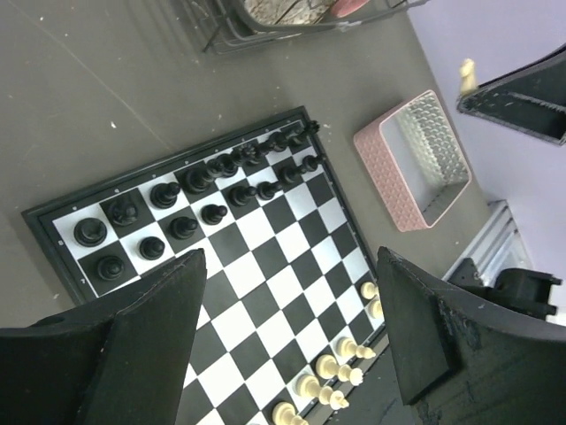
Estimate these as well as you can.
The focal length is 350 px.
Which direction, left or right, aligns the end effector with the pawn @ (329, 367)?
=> Right.
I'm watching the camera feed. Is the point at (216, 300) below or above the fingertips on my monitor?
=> Below.
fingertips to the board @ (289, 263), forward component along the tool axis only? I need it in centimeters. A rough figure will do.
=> 13 cm.
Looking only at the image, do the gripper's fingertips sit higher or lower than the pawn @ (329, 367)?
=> Higher.
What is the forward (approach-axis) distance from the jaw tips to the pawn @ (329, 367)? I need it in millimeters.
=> 33 mm.
